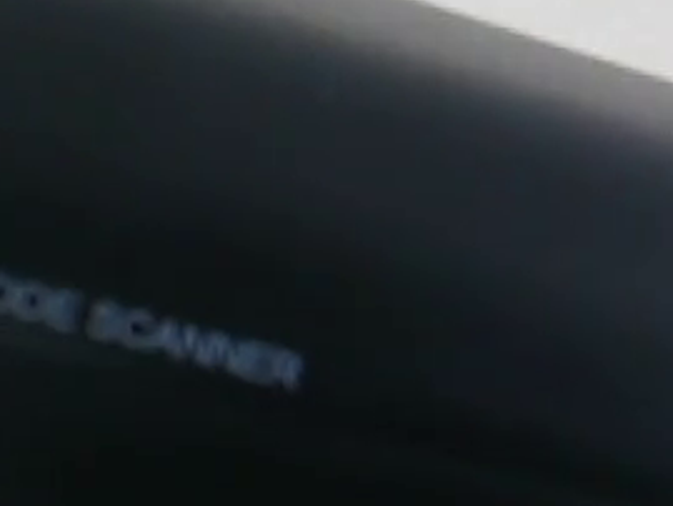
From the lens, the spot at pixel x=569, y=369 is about 6.8 cm away.
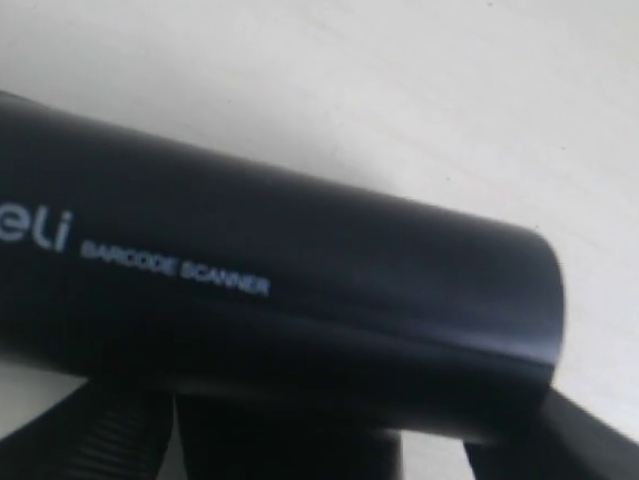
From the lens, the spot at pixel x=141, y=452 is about 10.2 cm away.
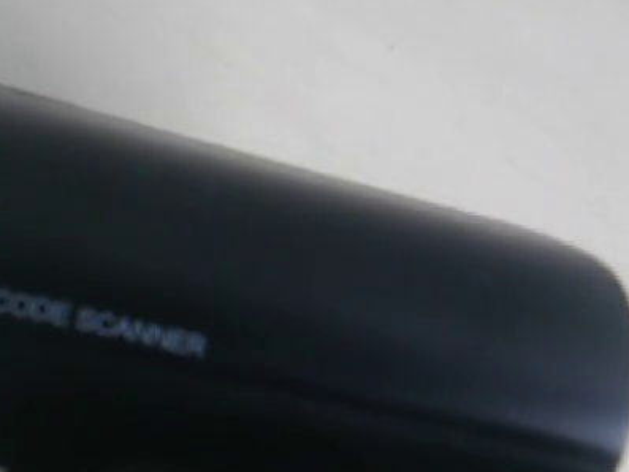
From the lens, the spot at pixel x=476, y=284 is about 7.9 cm away.
